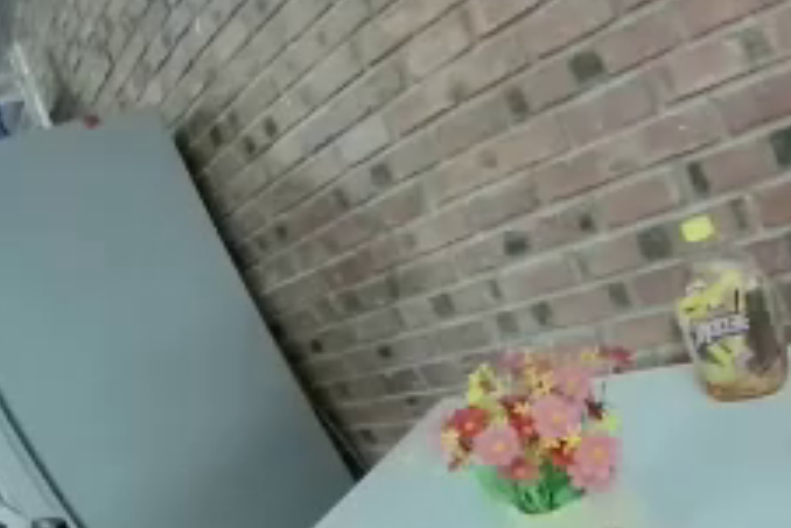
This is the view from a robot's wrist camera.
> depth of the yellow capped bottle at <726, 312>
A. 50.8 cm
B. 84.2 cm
A
